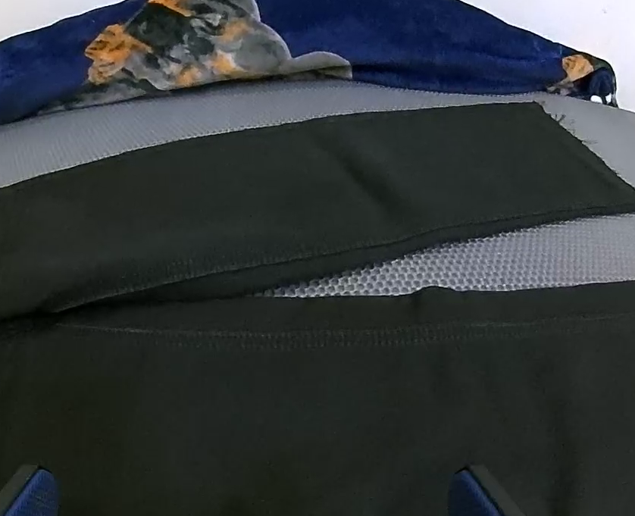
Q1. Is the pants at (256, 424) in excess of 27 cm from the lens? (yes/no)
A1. No.

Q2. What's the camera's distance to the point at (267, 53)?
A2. 44.8 cm.

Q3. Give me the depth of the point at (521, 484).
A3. 18.0 cm.

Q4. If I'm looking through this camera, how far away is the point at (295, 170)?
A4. 35.6 cm.

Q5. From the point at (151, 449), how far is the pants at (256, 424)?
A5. 5.1 cm.

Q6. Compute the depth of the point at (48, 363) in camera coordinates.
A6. 22.3 cm.

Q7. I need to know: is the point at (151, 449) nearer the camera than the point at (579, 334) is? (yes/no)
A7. Yes.

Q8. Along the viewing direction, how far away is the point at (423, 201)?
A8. 32.6 cm.

